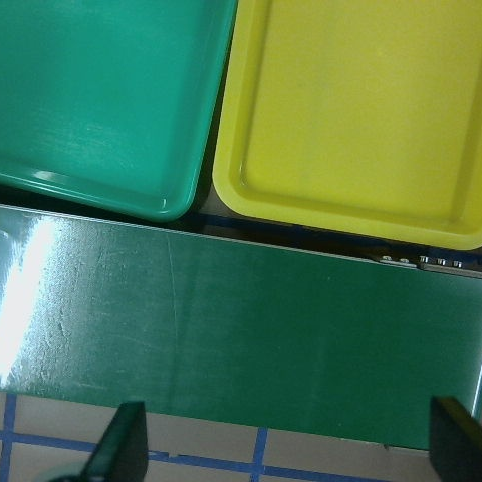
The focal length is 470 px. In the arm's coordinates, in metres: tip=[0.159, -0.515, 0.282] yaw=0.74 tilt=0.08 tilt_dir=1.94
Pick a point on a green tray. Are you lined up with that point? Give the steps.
Green tray: pixel (79, 100)
Spot straight below the gripper: (258, 303)
Error right in the image ≈ -0.155 m
Error up in the image ≈ 0.180 m
Image right, in the arm's axes = (cos(yaw), sin(yaw)) = (cos(0.74), sin(0.74)) = (0.738, 0.674)
Image up, in the arm's axes = (-sin(yaw), cos(yaw)) = (-0.674, 0.738)
Move = error right * image right + error up * image up = -0.155 * (0.738, 0.674) + 0.180 * (-0.674, 0.738) = (-0.236, 0.028) m
New position = tip + move = (0.159, -0.515) + (-0.236, 0.028) = (-0.077, -0.487) m
Distance to move = sqrt((-0.236)^2 + 0.028^2) = 0.238 m
Lined up (within 0.02 m)? 0.238 >= 0.02, so no
